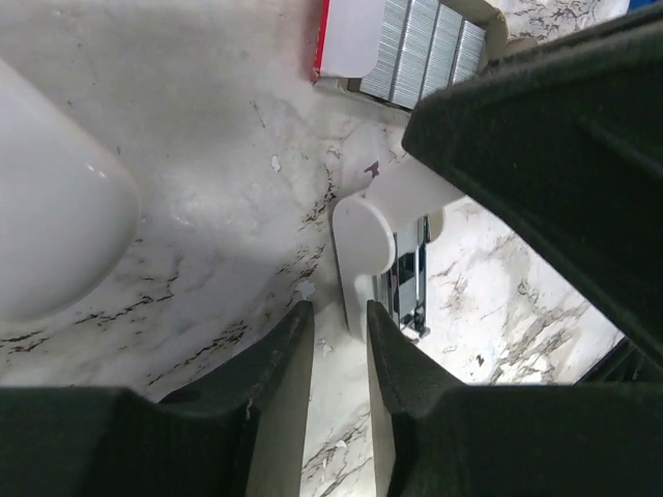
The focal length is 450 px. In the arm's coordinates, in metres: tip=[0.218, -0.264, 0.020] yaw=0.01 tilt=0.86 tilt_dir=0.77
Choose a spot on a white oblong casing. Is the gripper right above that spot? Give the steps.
White oblong casing: at (28, 196)
Spot straight below the gripper: (321, 301)
Gap right in the picture: about -0.078 m
Gap up in the picture: about 0.054 m
Picture right, in the arm's axes = (cos(yaw), sin(yaw)) = (cos(0.01), sin(0.01)) = (1.000, 0.010)
Picture up, in the arm's axes = (-sin(yaw), cos(yaw)) = (-0.010, 1.000)
Move = gap right * picture right + gap up * picture up = -0.078 * (1.000, 0.010) + 0.054 * (-0.010, 1.000) = (-0.079, 0.053) m
Goal = tip + move = (0.218, -0.264) + (-0.079, 0.053) = (0.139, -0.211) m
Distance to move = sqrt((-0.079)^2 + 0.053^2) = 0.095 m
Lined up (within 0.02 m)? 0.095 >= 0.02, so no
